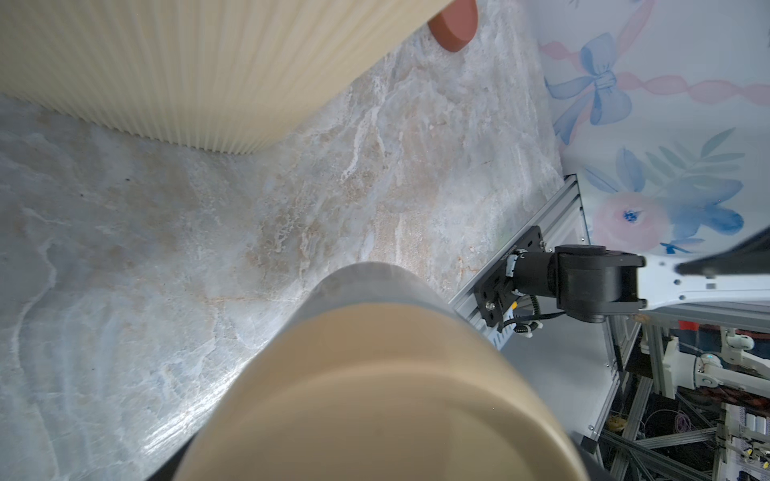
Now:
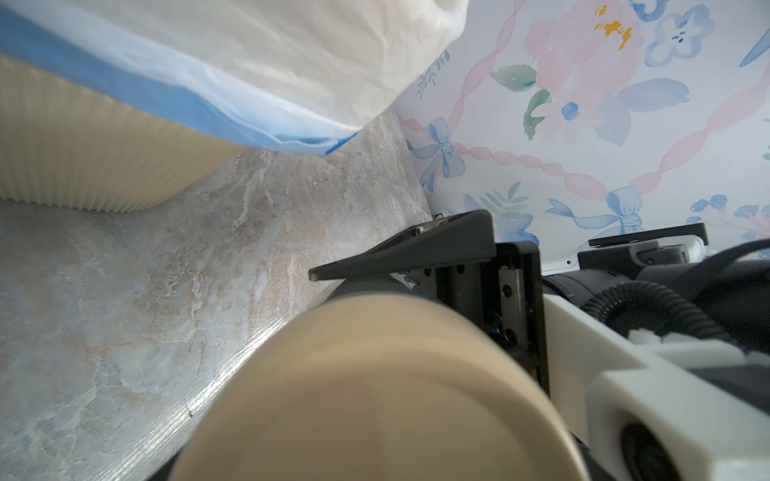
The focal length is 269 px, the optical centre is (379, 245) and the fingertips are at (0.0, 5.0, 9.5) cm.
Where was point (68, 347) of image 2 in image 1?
[191, 296]
